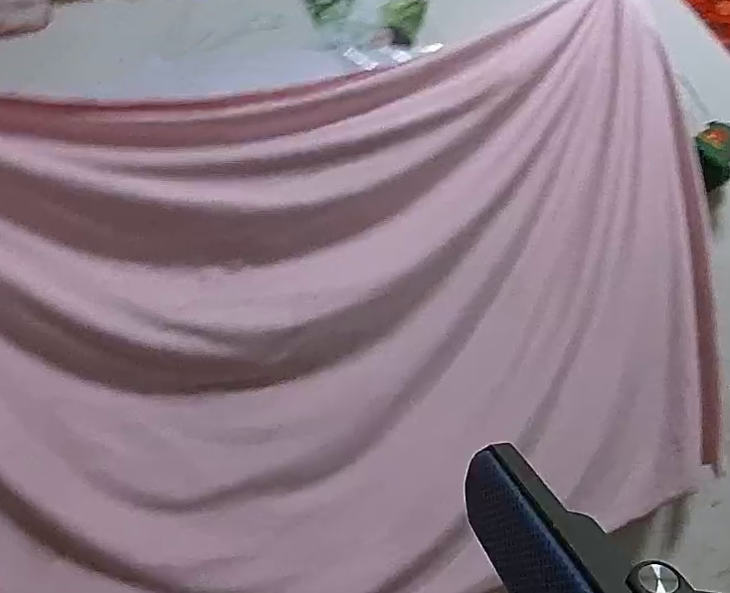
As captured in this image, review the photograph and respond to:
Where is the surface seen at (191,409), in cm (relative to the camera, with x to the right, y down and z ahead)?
(-27.5, 18.4, 94.9)

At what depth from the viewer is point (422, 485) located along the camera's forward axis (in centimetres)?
99.8

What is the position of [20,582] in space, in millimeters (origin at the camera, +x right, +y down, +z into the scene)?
(-520, 475, 791)

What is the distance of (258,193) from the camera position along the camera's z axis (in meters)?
0.985

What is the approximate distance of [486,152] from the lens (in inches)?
43.24

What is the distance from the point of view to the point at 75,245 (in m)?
0.920

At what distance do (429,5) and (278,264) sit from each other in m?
0.622

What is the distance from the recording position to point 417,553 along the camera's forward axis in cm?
96.2

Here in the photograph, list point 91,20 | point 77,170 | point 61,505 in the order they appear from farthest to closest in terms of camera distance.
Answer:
point 91,20
point 77,170
point 61,505

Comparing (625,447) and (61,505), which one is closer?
(61,505)

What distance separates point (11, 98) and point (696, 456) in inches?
57.41

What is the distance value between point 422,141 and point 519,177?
199 mm

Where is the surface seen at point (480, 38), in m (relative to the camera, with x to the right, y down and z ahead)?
(0.250, -0.494, 1.120)

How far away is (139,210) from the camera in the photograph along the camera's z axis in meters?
0.933

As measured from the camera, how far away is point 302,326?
0.980 meters

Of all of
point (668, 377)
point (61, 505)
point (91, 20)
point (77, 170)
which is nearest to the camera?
point (61, 505)

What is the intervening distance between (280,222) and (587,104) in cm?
67.7

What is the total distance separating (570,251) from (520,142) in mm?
219

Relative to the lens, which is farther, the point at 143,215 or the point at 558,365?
the point at 558,365

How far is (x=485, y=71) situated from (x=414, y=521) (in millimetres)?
818

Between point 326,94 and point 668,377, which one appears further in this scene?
point 668,377

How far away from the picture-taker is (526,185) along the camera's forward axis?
1108mm

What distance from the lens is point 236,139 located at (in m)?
0.986
